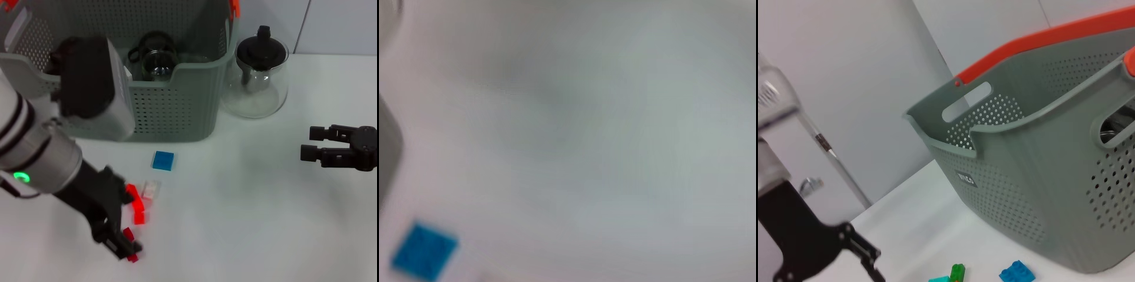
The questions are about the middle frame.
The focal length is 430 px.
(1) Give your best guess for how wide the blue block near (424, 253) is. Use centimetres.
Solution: Around 3.5 centimetres, I'd say.
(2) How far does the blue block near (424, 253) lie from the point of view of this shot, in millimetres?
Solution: About 274 millimetres.
